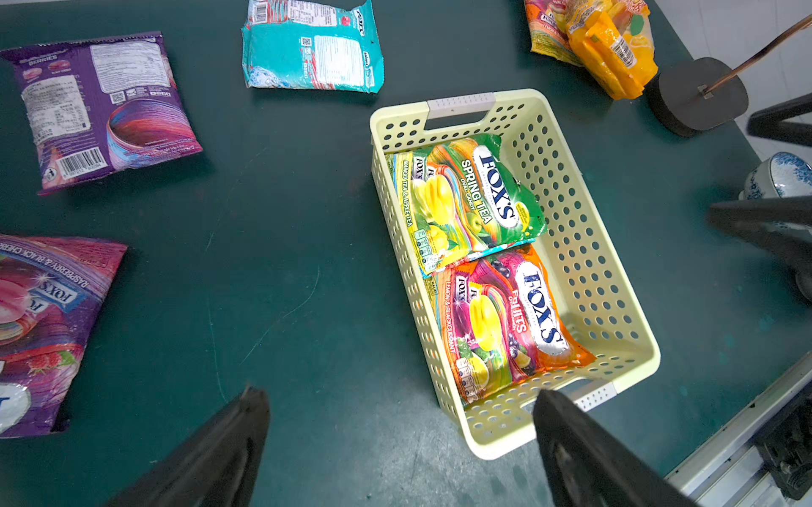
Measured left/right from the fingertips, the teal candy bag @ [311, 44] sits 0.11 m left.
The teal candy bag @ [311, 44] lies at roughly 0.35 m from the camera.
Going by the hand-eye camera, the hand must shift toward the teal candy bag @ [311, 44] up.
